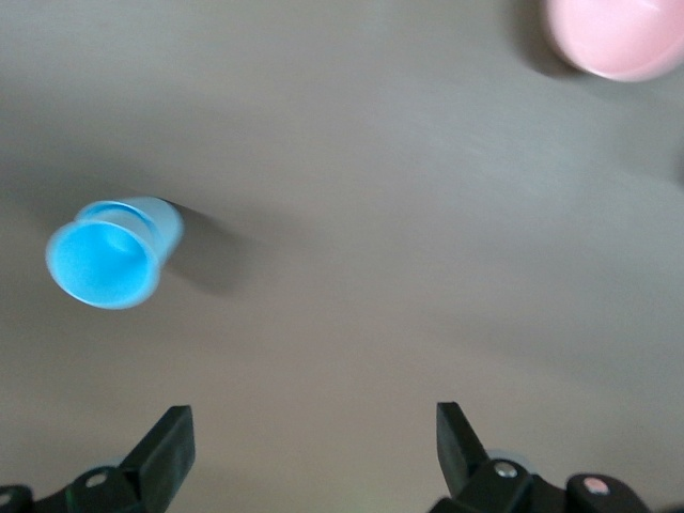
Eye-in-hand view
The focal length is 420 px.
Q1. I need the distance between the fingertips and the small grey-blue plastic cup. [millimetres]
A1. 310 millimetres.

